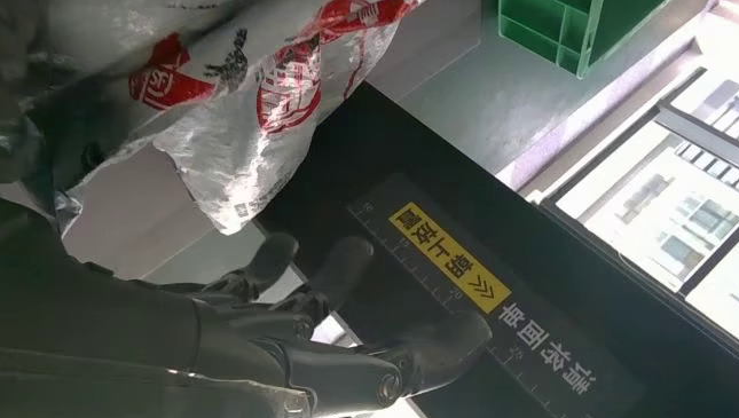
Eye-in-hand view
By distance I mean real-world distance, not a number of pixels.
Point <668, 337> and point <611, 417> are 6 cm apart.
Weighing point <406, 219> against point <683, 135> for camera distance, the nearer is point <406, 219>.
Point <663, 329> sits 28 cm from the camera.
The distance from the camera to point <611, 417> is 26 cm.
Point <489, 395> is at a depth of 27 cm.
